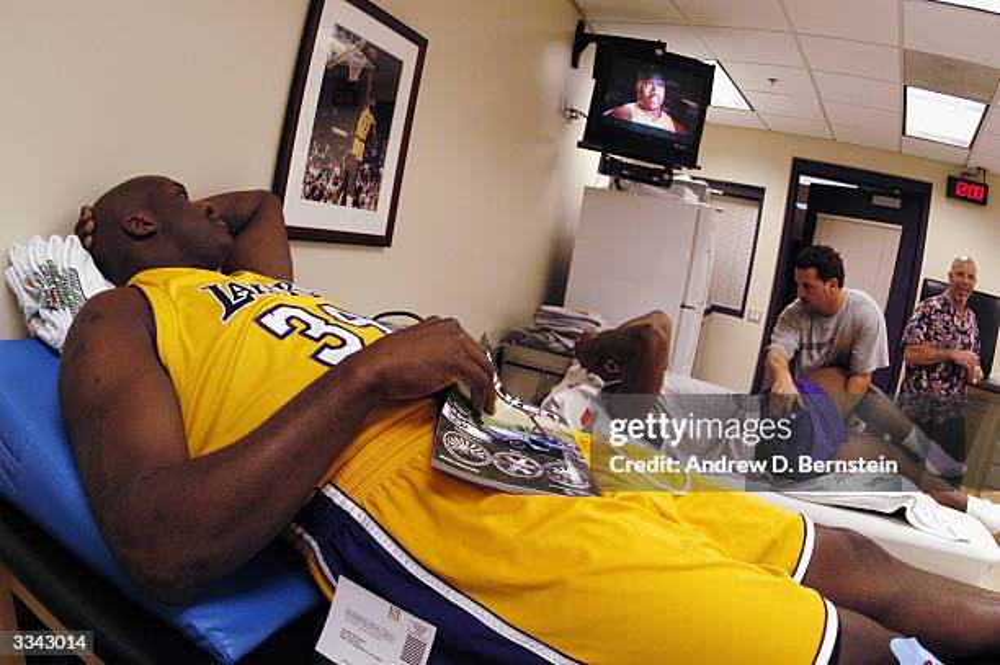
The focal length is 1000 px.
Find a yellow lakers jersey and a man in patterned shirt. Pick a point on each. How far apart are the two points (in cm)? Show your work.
Yellow lakers jersey: at (247, 347), depth ≈ 169.3 cm
Man in patterned shirt: at (943, 360), depth ≈ 482.4 cm
Gap across the image ≈ 256.3 cm
Depth gap = 482.4 - 169.3 = 313.1 cm
Total distance = sqrt(gap across the image^2 + depth gap^2) = sqrt(256.3^2 + 313.1^2) = 404.6 cm
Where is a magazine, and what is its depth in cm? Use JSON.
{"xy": [510, 446], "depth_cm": 169.2}
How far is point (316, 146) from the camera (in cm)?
259.0
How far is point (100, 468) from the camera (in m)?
1.49
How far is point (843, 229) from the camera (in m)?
6.85
